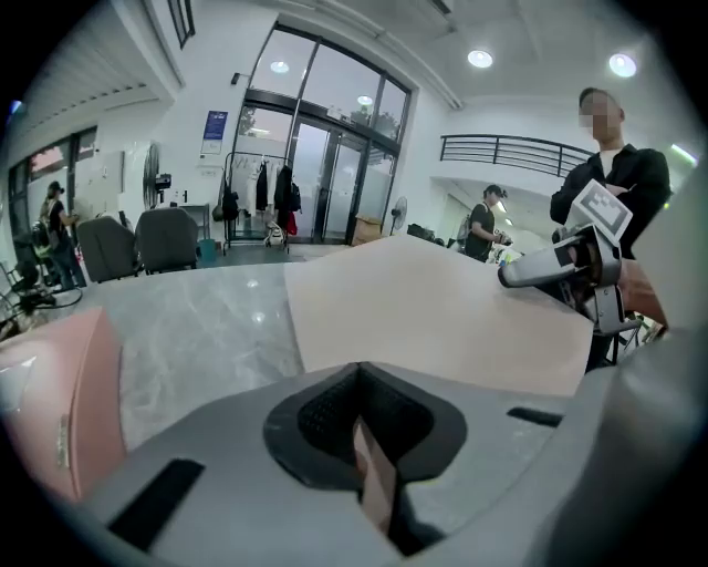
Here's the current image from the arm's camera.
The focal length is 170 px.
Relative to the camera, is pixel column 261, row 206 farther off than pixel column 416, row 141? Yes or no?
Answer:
No
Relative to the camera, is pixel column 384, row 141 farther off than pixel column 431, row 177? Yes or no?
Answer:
No
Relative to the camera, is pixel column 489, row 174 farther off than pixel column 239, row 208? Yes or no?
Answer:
Yes
